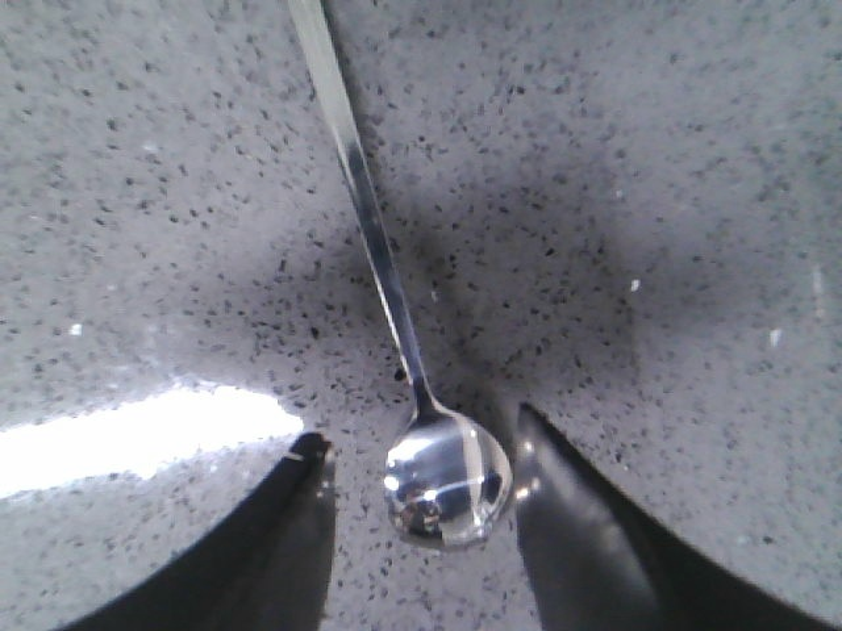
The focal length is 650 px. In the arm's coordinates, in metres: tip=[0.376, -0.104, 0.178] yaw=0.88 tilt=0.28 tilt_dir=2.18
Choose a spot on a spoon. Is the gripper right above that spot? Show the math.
Spoon: at (449, 472)
Going straight down, the gripper lands at: (411, 390)
Gap right in the picture ≈ 0.010 m
Gap up in the picture ≈ -0.025 m
Picture right, in the arm's axes = (cos(yaw), sin(yaw)) = (cos(0.88), sin(0.88)) = (0.637, 0.771)
Picture up, in the arm's axes = (-sin(yaw), cos(yaw)) = (-0.771, 0.637)
Move = gap right × picture right + gap up × picture up = 0.010 × (0.637, 0.771) + (-0.025) × (-0.771, 0.637) = (0.026, -0.008) m
Target = tip + move = (0.376, -0.104) + (0.026, -0.008) = (0.402, -0.112) m
Length of the move = √(0.026² + (-0.008)²) = 0.027 m
Lined up (within 0.02 m)? 0.027 ≥ 0.02, so no
